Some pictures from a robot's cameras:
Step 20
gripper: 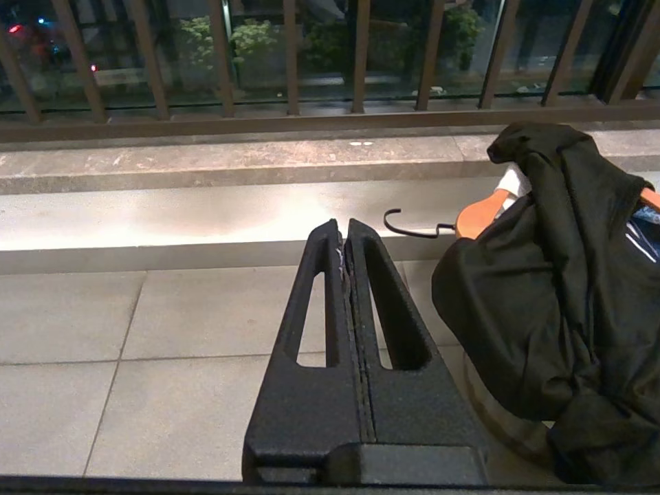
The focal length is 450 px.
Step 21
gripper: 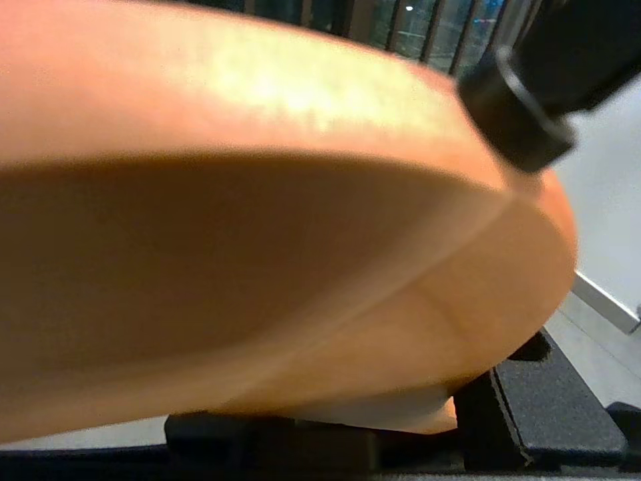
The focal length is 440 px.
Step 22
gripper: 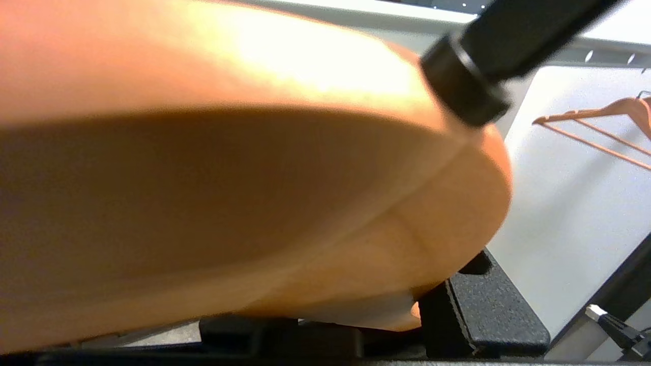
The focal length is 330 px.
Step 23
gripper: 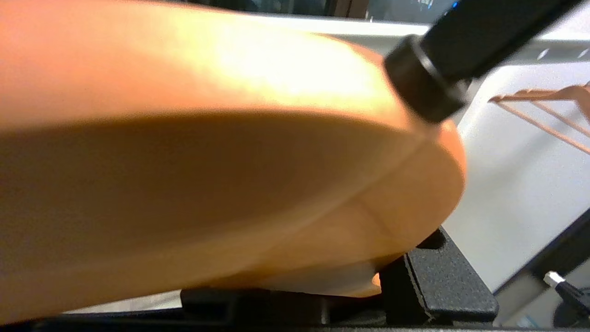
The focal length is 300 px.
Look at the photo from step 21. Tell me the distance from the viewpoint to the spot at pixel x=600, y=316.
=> 1.565 m
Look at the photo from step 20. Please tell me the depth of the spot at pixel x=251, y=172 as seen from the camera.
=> 0.845 m
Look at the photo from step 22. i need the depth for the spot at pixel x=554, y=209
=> 1.427 m
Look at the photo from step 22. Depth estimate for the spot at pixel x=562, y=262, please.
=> 1.437 m
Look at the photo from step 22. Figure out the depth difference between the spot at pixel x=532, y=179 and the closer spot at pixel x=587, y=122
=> 0.221 m
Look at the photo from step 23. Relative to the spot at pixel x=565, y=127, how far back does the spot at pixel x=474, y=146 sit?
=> 0.318 m
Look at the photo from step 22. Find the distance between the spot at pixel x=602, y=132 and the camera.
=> 1.222 m
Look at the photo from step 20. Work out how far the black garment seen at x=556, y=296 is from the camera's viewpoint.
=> 0.529 m
